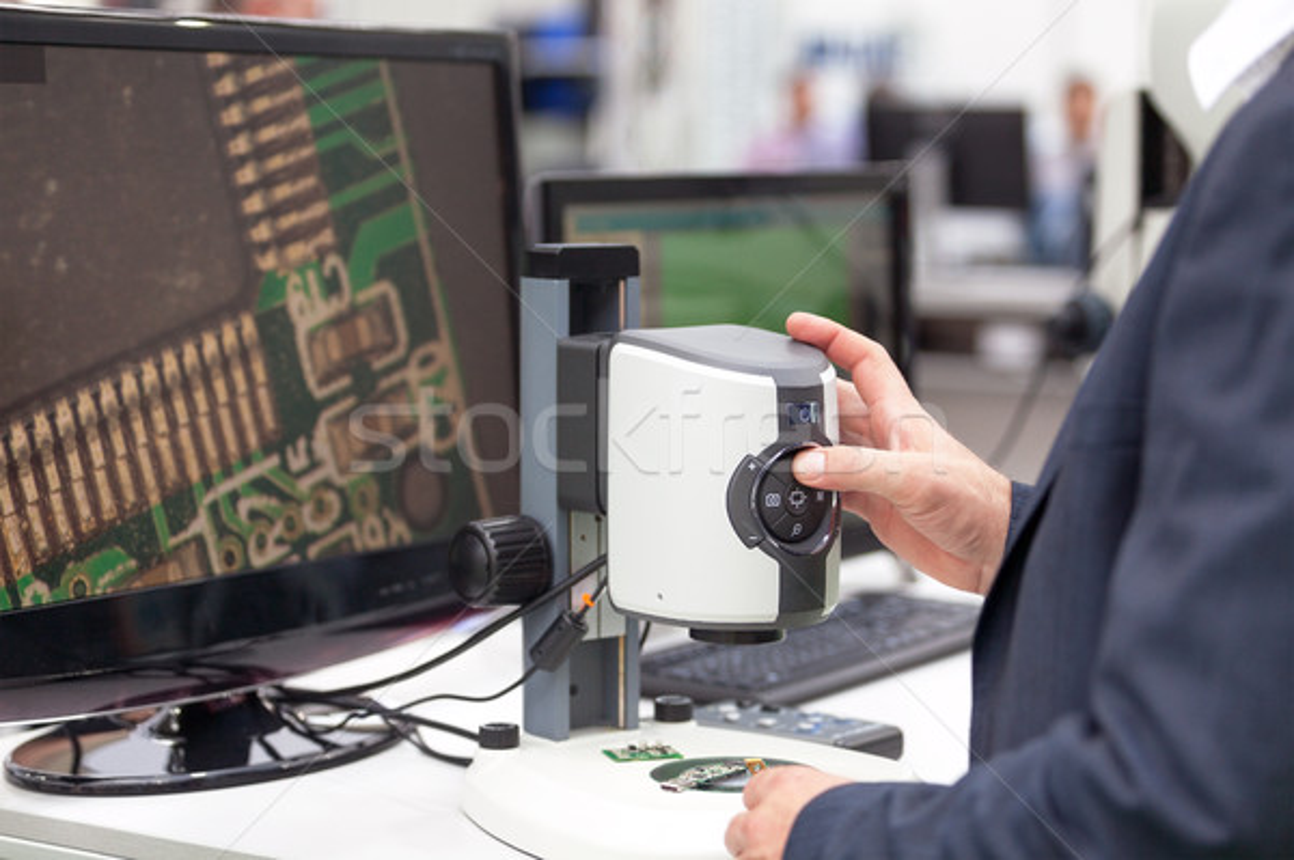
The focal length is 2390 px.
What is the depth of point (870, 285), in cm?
192.5
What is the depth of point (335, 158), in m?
1.56
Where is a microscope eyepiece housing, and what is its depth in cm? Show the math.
Pixel: (714, 479)
Endpoints: (682, 328), (749, 641)
Size in pixels = √((749 − 682)² + (641 − 328)²) = 320 px
True size ≈ 17.8 cm
Distance = focal length × true size / size in pixels = 2390 × 17.8 / 320 = 132.9 cm
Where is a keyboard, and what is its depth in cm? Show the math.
Pixel: (818, 654)
Endpoints: (645, 688), (978, 615)
Size in pixels = √((978 − 645)² + (688 − 615)²) = 341 px
True size ≈ 24.4 cm
Distance = focal length × true size / size in pixels = 2390 × 24.4 / 341 = 171.0 cm
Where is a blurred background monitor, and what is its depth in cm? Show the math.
Pixel: (753, 248)
Endpoints: (529, 192), (909, 292)
Size in pixels = √((909 − 529)² + (292 − 192)²) = 393 px
True size ≈ 29.6 cm
Distance = focal length × true size / size in pixels = 2390 × 29.6 / 393 = 180.0 cm
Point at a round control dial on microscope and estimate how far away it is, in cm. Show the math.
Pixel: (781, 505)
Endpoints: (740, 464), (827, 548)
Size in pixels = √((827 − 740)² + (548 − 464)²) = 121 px
True size ≈ 6.7 cm
Distance = focal length × true size / size in pixels = 2390 × 6.7 / 121 = 132.3 cm
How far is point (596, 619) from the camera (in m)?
1.42
